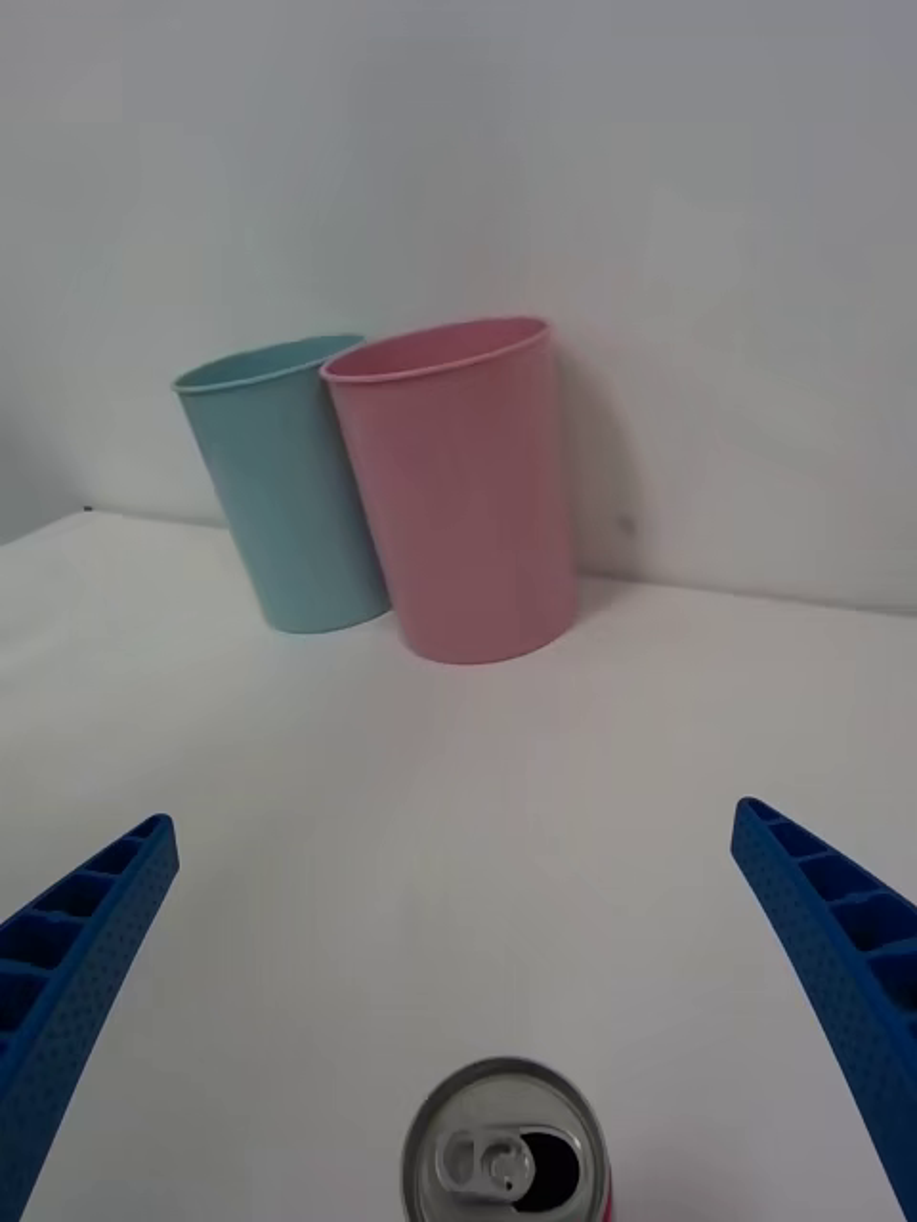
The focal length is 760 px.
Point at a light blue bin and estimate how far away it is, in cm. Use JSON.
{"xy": [272, 443], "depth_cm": 57.1}
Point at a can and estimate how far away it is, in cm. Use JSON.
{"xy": [497, 1138], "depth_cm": 19.0}
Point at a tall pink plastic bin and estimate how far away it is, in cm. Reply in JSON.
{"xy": [457, 464], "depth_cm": 49.0}
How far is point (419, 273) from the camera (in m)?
0.607
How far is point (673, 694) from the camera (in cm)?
49.5
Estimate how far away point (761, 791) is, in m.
0.408
